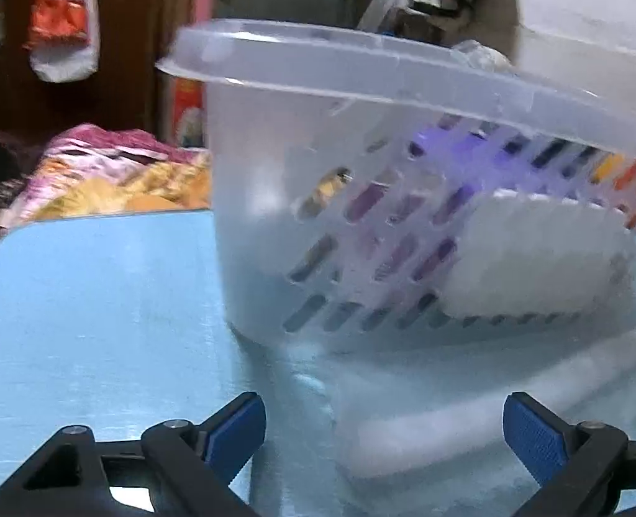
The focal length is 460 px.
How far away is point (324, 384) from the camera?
187mm

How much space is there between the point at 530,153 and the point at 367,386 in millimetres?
115

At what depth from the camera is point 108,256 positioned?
253mm

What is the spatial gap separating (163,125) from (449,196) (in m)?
2.44

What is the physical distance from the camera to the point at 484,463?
6.16 inches

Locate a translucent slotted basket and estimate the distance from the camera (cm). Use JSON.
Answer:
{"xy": [446, 202], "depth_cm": 16.9}

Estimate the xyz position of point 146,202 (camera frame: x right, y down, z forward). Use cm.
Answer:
(-35.2, -11.8, 90.0)

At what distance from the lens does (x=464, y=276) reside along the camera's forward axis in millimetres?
196

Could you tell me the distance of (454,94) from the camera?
13.4cm

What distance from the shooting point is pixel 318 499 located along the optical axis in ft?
0.46

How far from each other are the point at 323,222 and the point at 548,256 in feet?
0.36

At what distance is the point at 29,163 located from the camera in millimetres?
1109

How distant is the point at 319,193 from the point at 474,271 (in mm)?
81

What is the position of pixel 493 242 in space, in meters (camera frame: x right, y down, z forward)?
(0.074, -0.007, 0.187)

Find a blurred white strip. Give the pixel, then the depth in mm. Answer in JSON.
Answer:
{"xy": [445, 435], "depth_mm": 168}

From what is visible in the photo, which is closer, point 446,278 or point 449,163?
point 449,163

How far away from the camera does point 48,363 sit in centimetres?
17.7

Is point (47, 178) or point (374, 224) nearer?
point (374, 224)

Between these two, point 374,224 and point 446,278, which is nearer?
point 374,224
